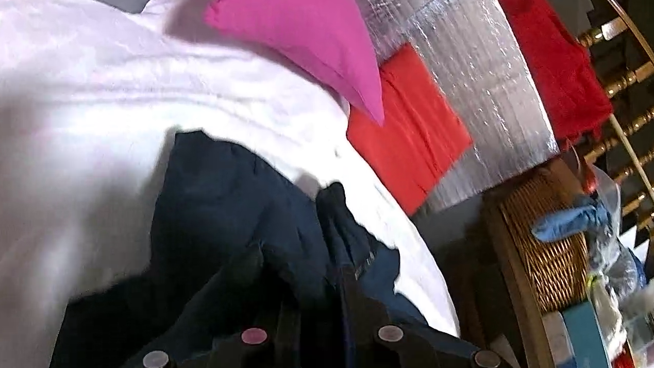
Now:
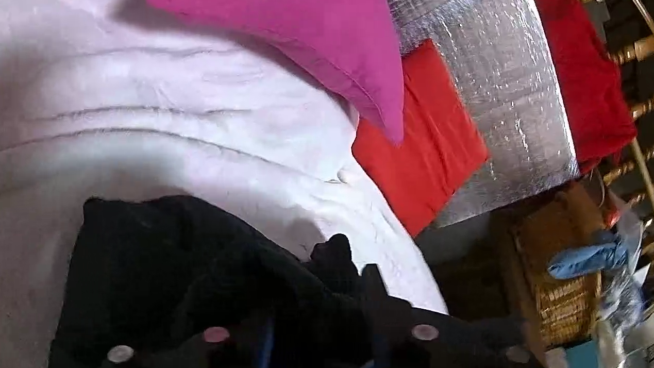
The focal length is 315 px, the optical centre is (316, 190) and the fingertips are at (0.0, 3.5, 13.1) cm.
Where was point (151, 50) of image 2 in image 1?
[197, 56]
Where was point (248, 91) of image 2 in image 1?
[263, 85]
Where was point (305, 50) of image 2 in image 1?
[304, 53]
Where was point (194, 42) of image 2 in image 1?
[225, 51]
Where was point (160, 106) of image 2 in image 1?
[208, 92]
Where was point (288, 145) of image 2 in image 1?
[293, 124]
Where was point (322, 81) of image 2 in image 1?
[317, 77]
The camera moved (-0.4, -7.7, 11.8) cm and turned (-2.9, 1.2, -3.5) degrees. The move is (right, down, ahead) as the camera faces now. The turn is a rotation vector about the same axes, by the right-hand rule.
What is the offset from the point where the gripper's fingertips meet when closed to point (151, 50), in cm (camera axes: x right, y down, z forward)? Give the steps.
Same point in image 1: (197, 56)
Lens distortion: too large to triangulate
Depth ≈ 24.0 cm
Right of the camera ≈ -15.1 cm
Down from the camera ≈ -12.8 cm
Offset = (right, down, depth) - fingertips = (-15.1, -12.8, 24.0) - (0.0, 3.5, 13.1) = (-15.1, -16.3, 10.9) cm
Between the fingers? no
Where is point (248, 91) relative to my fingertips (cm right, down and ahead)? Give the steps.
Same point in image 1: (263, 85)
Lens distortion: small
With the camera's turn undone = (263, 85) rotated by (2.9, -1.2, 3.5) degrees = (262, 63)
Shift in y = 63 - 91 = -28 px
Pixels from centre = 63 - 190 = -127 px
Depth = (focal length · move down - pixels from centre · move ahead) / shift = (315 · (-7.7) - (-127) · 11.8) / (-28) = (-2425.5 - (-1498.6)) / (-28) = -926.9 / (-28) = 33.1 cm
Right of the camera ≈ -7.6 cm
Down from the camera ≈ -11.0 cm
Offset = (right, down, depth) - fingertips = (-7.6, -11.0, 33.1) - (0.0, 3.5, 13.1) = (-7.6, -14.5, 20.0) cm
Between the fingers? no
